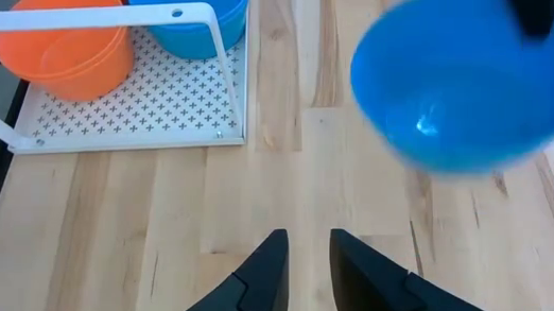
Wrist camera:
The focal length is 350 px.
Would swinging the camera left bring the orange mini bowl seen at [36, 51] closer to the middle of the image?
Yes
Suppose someone pokes the blue bowl seen at [470, 91] so it slides right in the picture; does it go toward the centre or away from the centre of the frame?
Away from the centre
